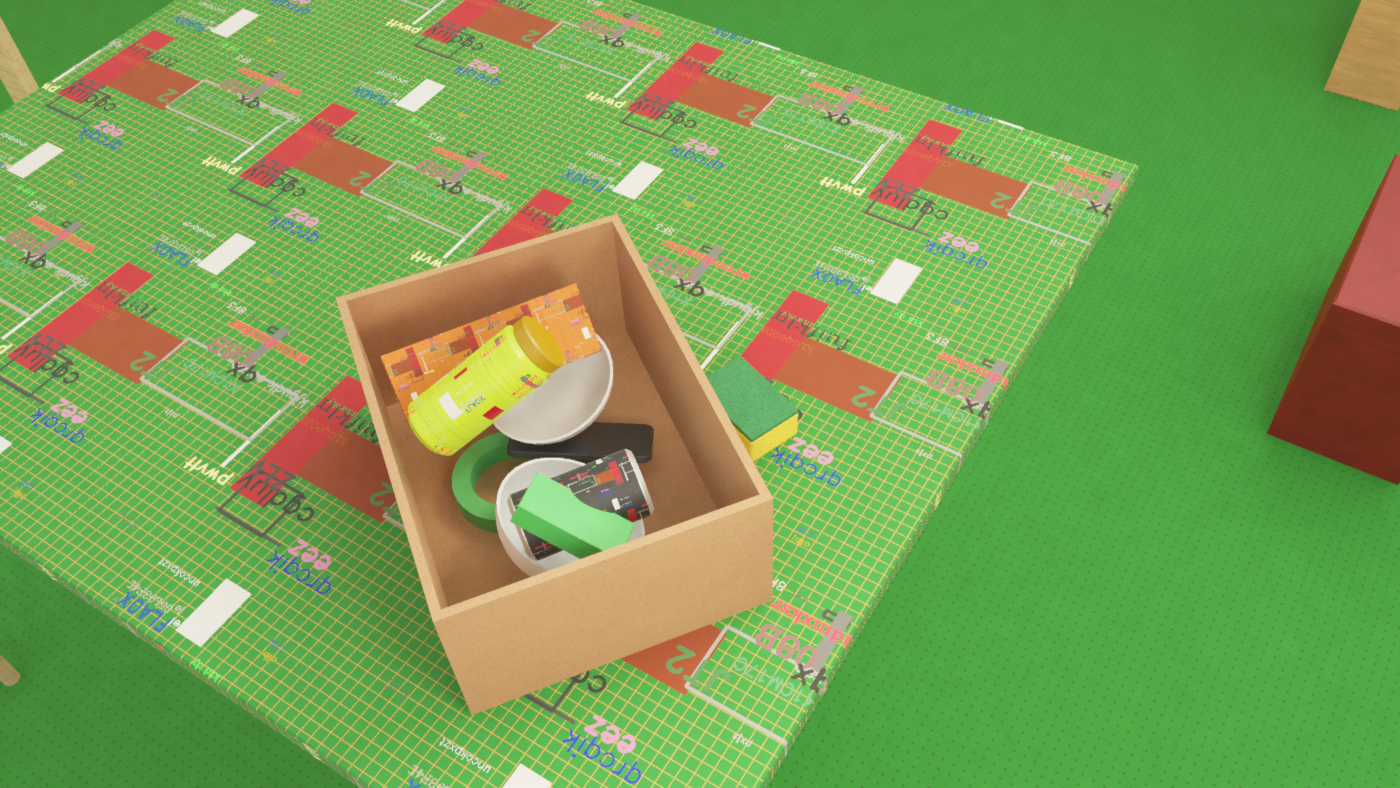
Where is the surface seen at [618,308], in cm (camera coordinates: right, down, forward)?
(-9.2, -9.7, 138.4)

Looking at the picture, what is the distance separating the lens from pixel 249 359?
1412 mm

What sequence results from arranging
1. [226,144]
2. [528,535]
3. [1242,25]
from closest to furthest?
[528,535], [226,144], [1242,25]

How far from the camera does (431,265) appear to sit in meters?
1.500

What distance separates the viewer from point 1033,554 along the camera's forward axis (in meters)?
2.253

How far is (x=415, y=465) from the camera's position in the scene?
1299 mm

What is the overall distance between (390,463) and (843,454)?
1.544 ft

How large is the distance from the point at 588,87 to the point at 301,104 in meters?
0.404

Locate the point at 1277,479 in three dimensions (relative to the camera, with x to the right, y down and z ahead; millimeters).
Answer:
(1102, 163, 2338)

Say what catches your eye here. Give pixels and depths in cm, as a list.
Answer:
- sponge (754,407): 128.3 cm
- box (568,520): 107.9 cm

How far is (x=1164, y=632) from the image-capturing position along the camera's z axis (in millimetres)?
2140

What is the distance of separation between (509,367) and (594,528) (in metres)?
0.164

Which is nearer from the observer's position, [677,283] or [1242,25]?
[677,283]

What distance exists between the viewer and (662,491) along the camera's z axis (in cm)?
126.5

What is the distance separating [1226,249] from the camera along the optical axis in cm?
274.2

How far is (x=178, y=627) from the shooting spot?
3.897ft

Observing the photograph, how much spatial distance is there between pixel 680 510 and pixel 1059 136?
6.977 ft

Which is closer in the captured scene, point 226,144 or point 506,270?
point 506,270
